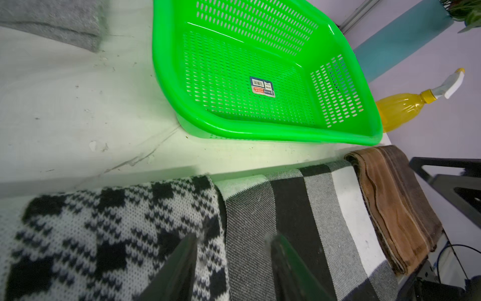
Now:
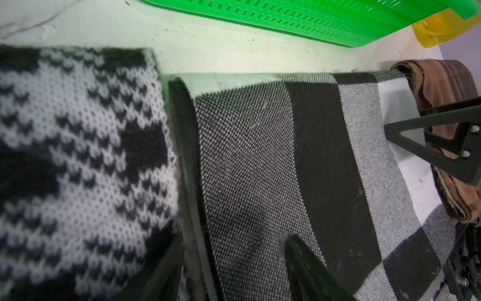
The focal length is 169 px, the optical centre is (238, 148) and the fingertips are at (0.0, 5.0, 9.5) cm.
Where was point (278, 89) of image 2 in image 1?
[266, 187]
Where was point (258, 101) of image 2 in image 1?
[256, 197]
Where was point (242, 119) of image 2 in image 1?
[248, 209]
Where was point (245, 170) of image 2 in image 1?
[248, 237]
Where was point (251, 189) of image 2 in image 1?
[250, 248]
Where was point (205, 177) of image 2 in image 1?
[227, 242]
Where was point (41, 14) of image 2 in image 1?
[148, 150]
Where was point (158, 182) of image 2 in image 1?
[215, 245]
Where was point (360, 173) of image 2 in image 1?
[320, 236]
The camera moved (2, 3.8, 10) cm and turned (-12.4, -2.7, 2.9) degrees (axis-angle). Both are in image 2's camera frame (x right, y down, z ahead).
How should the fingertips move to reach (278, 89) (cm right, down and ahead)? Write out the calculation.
Same point in image 1: (266, 187)
Lens distortion: small, but non-square pixels can throw off triangulation
Estimated depth ≈ 12.6 cm
Right of the camera ≈ 3.0 cm
Down from the camera ≈ -4.1 cm
From the fingertips = (right, down, depth) - fingertips = (3.0, -4.1, 12.6) - (0.0, 5.0, 9.5) = (3.0, -9.1, 3.1) cm
Between the fingers? no
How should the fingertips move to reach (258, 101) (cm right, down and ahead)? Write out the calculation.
Same point in image 1: (256, 197)
Lens distortion: small, but non-square pixels can throw off triangulation
Estimated depth ≈ 11.5 cm
Right of the camera ≈ 1.4 cm
Down from the camera ≈ -3.0 cm
From the fingertips = (right, down, depth) - fingertips = (1.4, -3.0, 11.5) - (0.0, 5.0, 9.5) = (1.4, -8.0, 2.0) cm
Between the fingers? no
